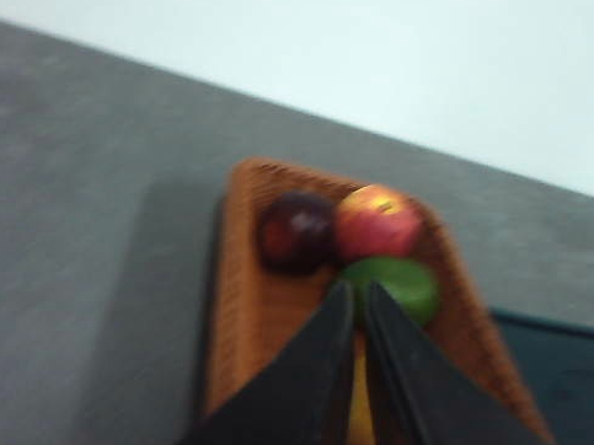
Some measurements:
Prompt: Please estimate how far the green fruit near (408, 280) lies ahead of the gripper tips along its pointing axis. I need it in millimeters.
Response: 248 mm.

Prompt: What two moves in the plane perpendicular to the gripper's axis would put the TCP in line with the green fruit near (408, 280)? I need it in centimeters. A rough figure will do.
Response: 4 cm to the right, then 15 cm down.

